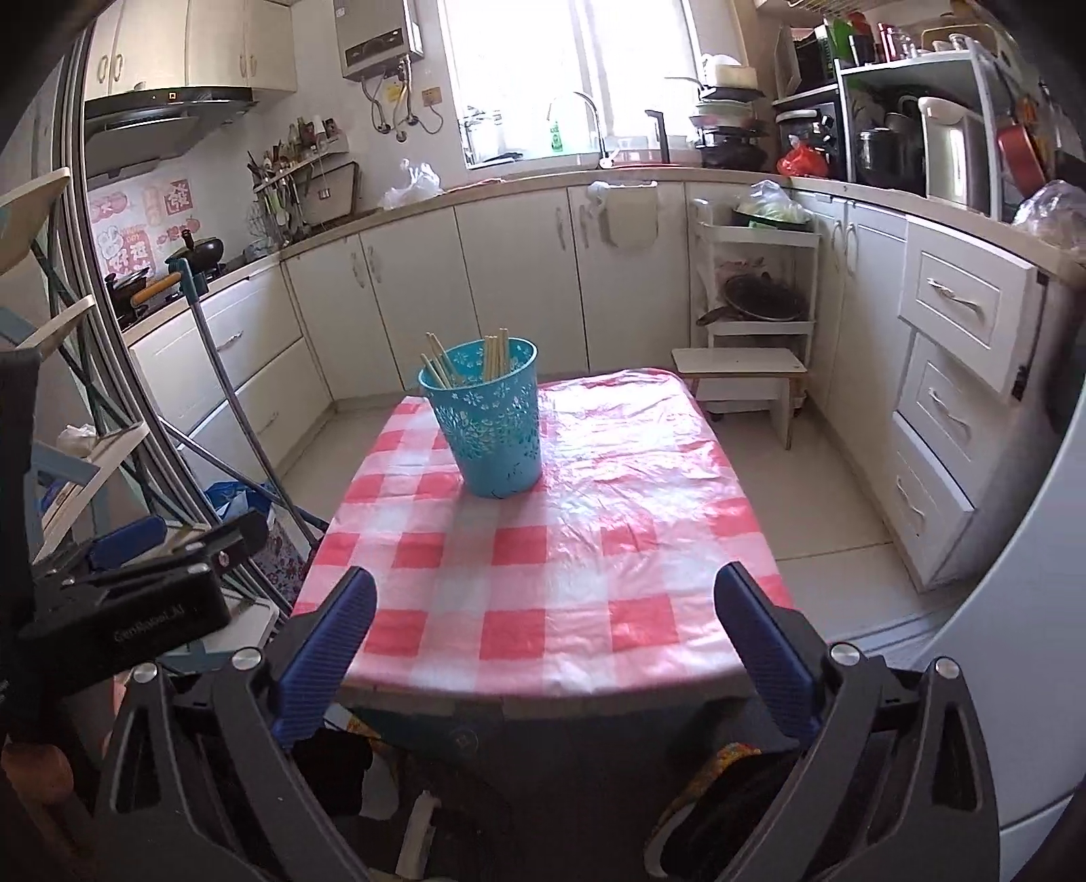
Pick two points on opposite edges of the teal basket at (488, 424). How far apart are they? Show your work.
True span ≈ 19.5 cm
Edges: (476, 341), (483, 496)
Apparent span = √((483 - 476)² + (496 - 341)²) = 155 px
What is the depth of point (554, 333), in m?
1.443
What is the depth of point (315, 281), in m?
1.351
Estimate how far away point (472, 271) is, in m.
1.320
